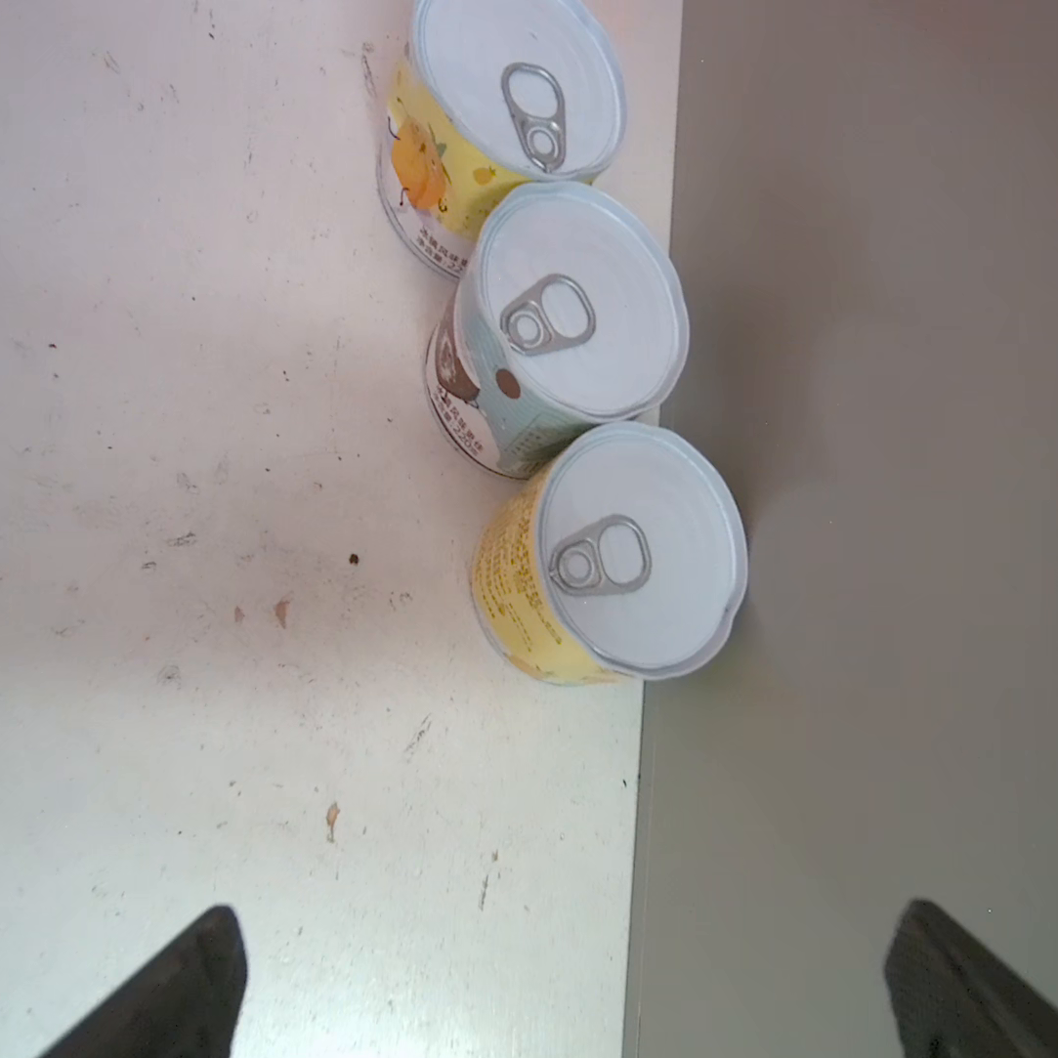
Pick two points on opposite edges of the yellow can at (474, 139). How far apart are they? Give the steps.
Real size ≈ 8.1 cm
Opposite edges: (389, 139), (621, 139)
Apparent size = 621 - 389 = 232 px
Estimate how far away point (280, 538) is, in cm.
21.4
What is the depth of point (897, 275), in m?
0.183
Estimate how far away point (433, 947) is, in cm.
21.3
